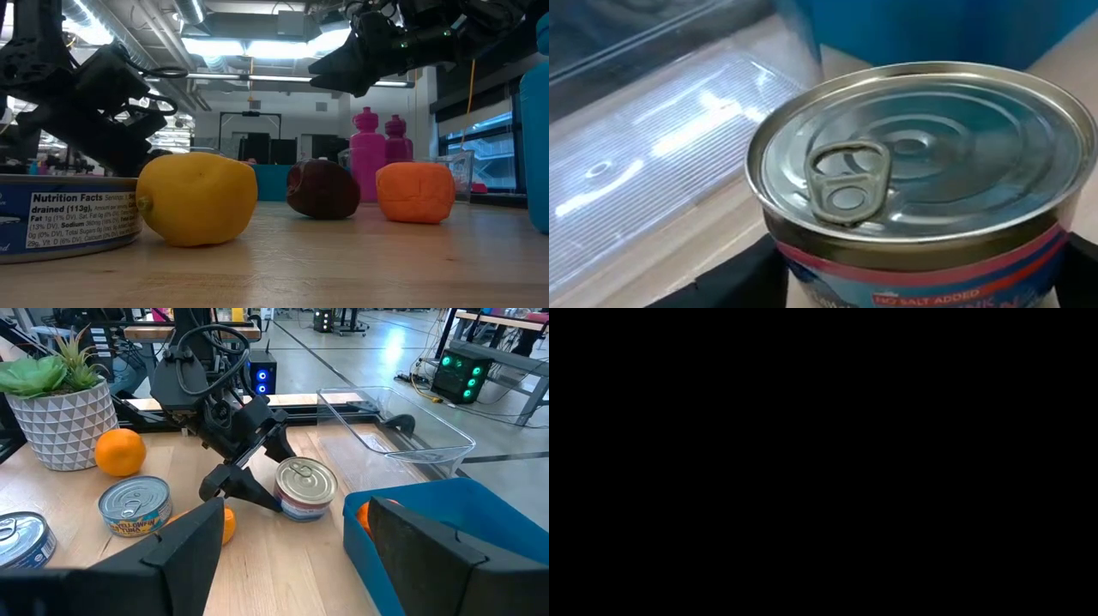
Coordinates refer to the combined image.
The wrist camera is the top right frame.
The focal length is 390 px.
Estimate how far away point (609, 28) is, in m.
0.211
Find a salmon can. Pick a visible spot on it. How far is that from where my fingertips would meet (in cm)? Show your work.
Where the fingertips would meet: at (909, 251), depth ≈ 11.0 cm
Salmon can: at (924, 192), depth ≈ 8.7 cm
Ahead = object depth - fingertip depth = 8.7 - 11.0 = -2.3 cm
Right of the fingertips ≈ 0.1 cm
Down from the fingertips ≈ -1.7 cm
Distance = √(ahead² + right² + down²) = √((-2.3)² + 0.1² + (-1.7)²) = 2.9 cm
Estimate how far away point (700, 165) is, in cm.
17.8
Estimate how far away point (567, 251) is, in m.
0.155
